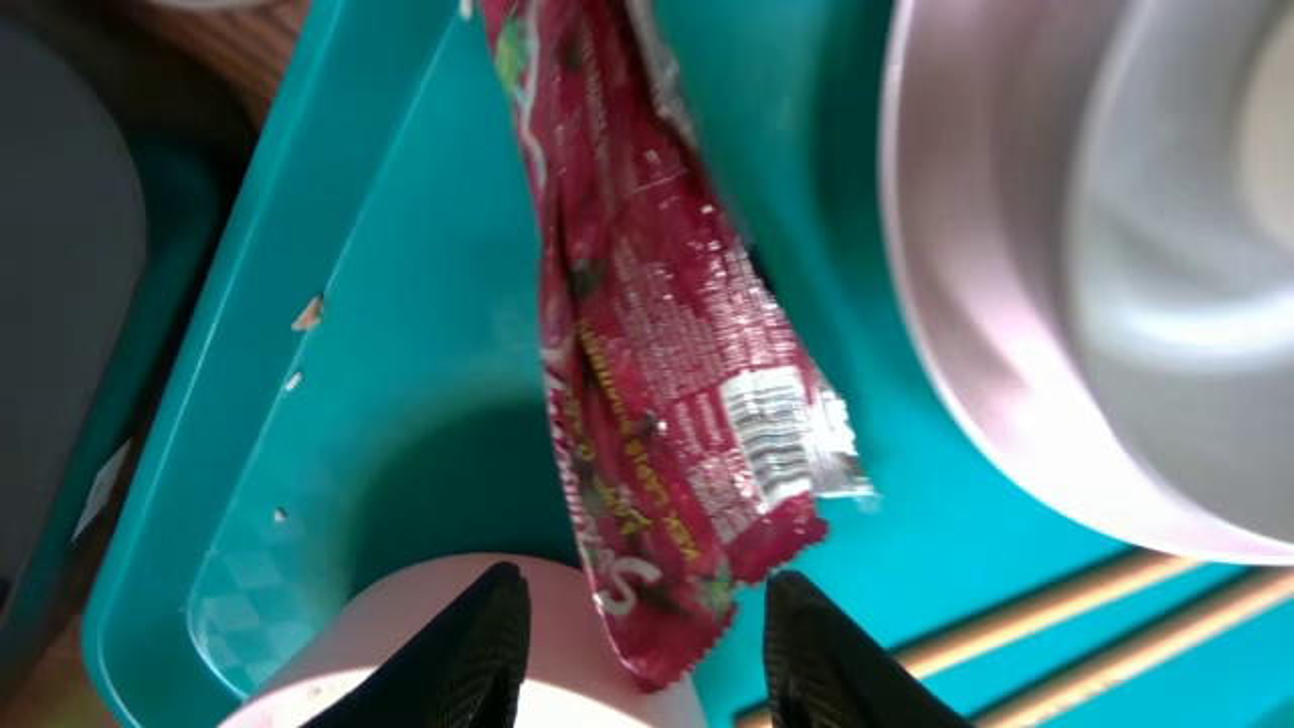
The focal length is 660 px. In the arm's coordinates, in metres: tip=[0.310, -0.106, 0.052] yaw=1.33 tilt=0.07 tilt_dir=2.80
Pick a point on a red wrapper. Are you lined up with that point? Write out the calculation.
Red wrapper: at (680, 373)
Spot straight below the gripper: (643, 492)
Offset right in the image: about 0.007 m
Offset up in the image: about 0.020 m
Image right, in the arm's axes = (cos(yaw), sin(yaw)) = (cos(1.33), sin(1.33)) = (0.238, 0.971)
Image up, in the arm's axes = (-sin(yaw), cos(yaw)) = (-0.971, 0.238)
Move = offset right * image right + offset up * image up = 0.007 * (0.238, 0.971) + 0.020 * (-0.971, 0.238) = (-0.018, 0.012) m
Goal = tip + move = (0.310, -0.106) + (-0.018, 0.012) = (0.292, -0.094) m
Length of the move = sqrt((-0.018)^2 + 0.012^2) = 0.022 m
Lined up (within 0.02 m)? 0.022 >= 0.02, so no
